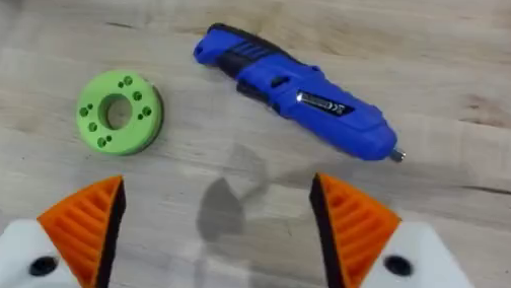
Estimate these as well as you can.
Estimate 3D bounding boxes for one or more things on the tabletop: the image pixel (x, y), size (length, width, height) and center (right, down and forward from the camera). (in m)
1. blue electric screwdriver: [298, 91], [0.210, 0.052, 0.044], [0.040, -0.045, 0.362] m
2. green plastic ring: [145, 123], [0.090, 0.087, 0.021], [-0.140, -0.030, 0.381] m

